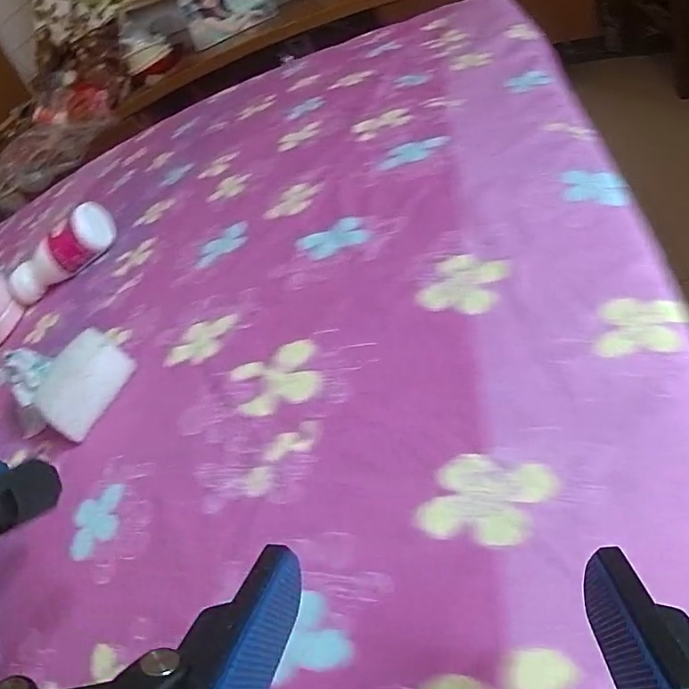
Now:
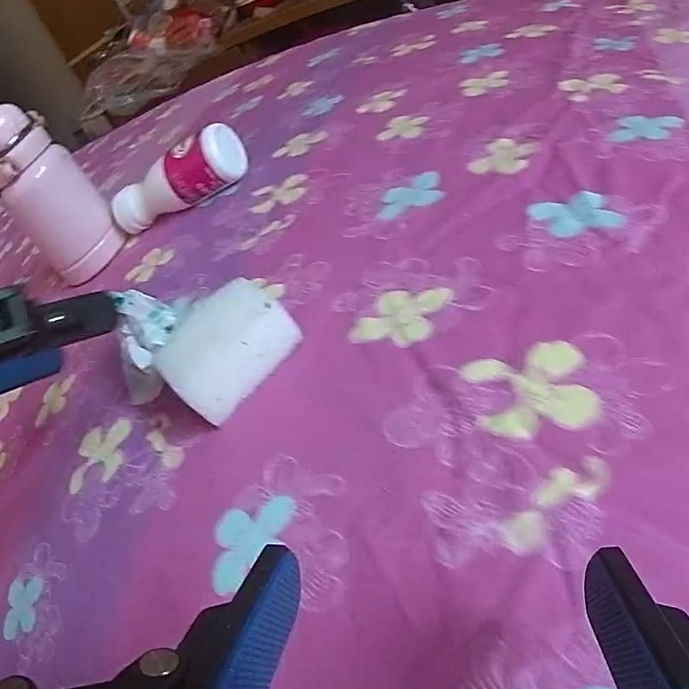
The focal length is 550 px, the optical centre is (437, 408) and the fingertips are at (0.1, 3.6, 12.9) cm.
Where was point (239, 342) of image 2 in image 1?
[85, 374]
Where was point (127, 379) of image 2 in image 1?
[21, 419]
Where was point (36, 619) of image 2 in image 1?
out of view
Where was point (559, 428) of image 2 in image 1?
[290, 403]
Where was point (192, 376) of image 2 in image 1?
[55, 405]
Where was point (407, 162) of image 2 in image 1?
[226, 217]
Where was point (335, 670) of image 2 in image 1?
[139, 599]
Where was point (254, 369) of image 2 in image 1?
[100, 396]
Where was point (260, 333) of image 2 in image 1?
[101, 367]
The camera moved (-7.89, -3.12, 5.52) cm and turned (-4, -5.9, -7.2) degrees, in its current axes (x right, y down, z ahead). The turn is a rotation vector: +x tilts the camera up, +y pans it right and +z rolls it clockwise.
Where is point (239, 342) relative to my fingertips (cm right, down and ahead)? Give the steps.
Same point in image 1: (85, 374)
Lens distortion: too large to triangulate
Estimated depth ≈ 21.7 cm
Right of the camera ≈ -8.2 cm
Down from the camera ≈ -2.8 cm
Offset = (right, down, depth) - fingertips = (-8.2, -2.8, 21.7) - (0.1, 3.6, 12.9) = (-8.3, -6.4, 8.8) cm
Is that point where the fingertips would close? no
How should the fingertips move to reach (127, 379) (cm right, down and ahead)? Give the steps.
Same point in image 1: (21, 419)
Lens distortion: too large to triangulate
Estimated depth ≈ 25.5 cm
Right of the camera ≈ -16.2 cm
Down from the camera ≈ -1.5 cm
Offset = (right, down, depth) - fingertips = (-16.2, -1.5, 25.5) - (0.1, 3.6, 12.9) = (-16.3, -5.1, 12.6) cm
Is that point where the fingertips would close? no
